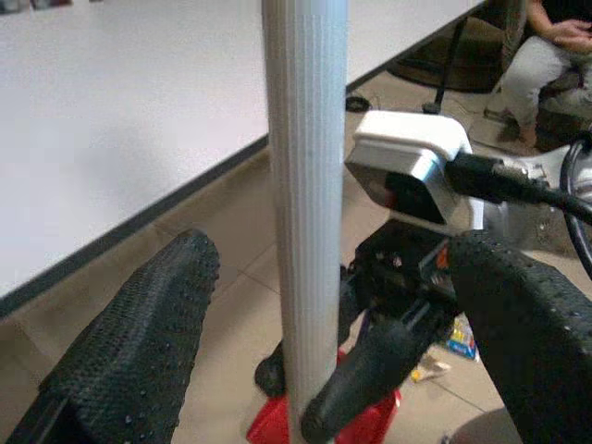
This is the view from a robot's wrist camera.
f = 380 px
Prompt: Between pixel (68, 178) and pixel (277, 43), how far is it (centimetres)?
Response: 33.1 cm

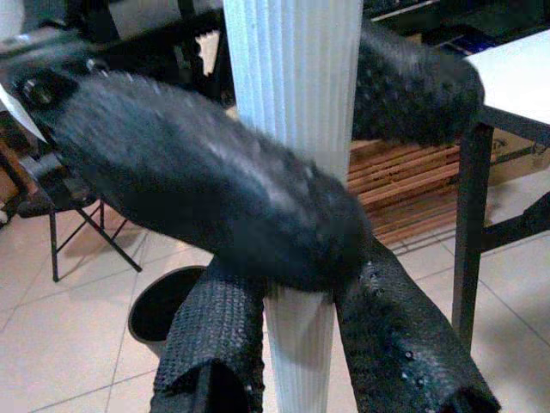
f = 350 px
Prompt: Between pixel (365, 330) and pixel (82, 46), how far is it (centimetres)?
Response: 9.0 cm

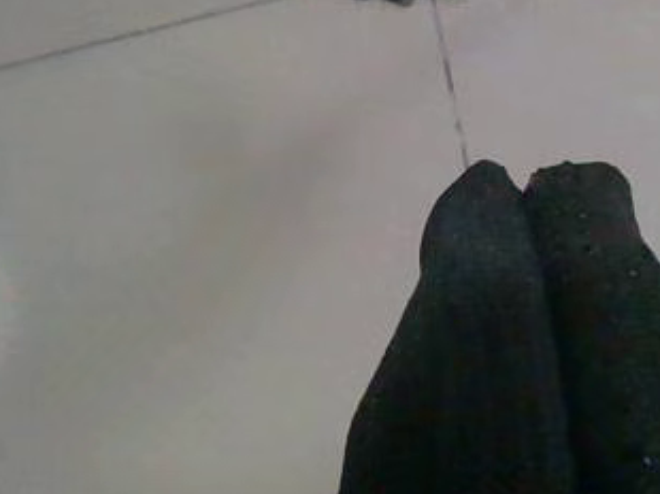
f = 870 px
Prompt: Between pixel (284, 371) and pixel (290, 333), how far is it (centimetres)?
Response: 3.0 cm

